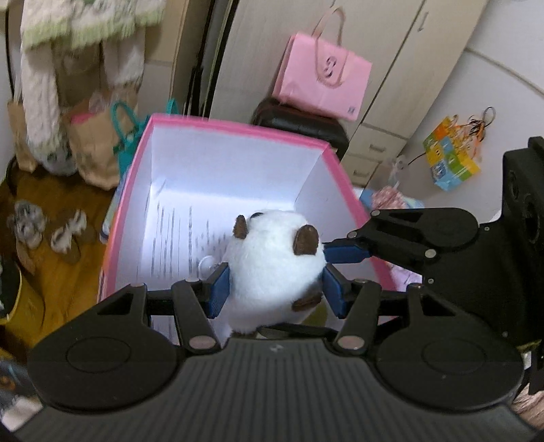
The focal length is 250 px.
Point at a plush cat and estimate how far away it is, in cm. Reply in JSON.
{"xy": [274, 255], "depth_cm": 13.3}
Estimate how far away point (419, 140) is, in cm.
115.6
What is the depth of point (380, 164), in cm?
132.7
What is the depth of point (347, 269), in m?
0.24
